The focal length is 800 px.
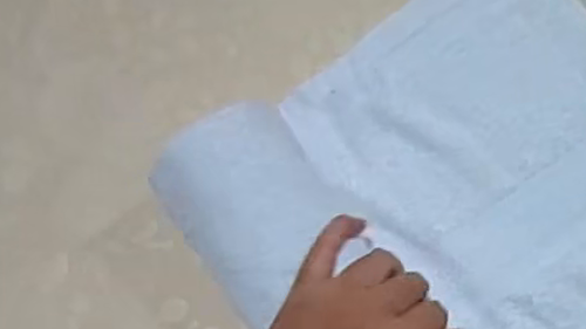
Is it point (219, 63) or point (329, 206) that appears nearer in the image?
point (329, 206)

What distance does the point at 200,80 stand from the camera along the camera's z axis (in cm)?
57.6

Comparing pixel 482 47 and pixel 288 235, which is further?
pixel 482 47

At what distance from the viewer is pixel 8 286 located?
1.878 ft

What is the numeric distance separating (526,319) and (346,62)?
0.206 m

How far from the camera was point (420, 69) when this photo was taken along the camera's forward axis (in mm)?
539

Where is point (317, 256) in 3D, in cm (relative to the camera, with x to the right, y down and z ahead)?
(1.4, 5.4, 46.0)

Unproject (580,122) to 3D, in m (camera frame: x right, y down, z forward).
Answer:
(0.187, -0.027, 0.522)

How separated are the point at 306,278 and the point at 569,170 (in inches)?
7.52

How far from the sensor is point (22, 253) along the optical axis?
57.6cm

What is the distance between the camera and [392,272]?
0.464 metres

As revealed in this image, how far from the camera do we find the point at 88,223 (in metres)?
0.570

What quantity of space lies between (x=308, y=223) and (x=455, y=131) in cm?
11.9

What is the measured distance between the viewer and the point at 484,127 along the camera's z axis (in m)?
0.526

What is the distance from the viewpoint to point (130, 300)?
550 millimetres

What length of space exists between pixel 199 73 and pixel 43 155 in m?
0.127

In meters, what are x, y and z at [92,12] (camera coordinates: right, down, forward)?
(-0.144, -0.108, 0.601)

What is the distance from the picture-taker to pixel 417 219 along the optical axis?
518 millimetres

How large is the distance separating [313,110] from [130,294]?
6.99 inches

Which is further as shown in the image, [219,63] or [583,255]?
[219,63]

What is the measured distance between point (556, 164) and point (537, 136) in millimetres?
22
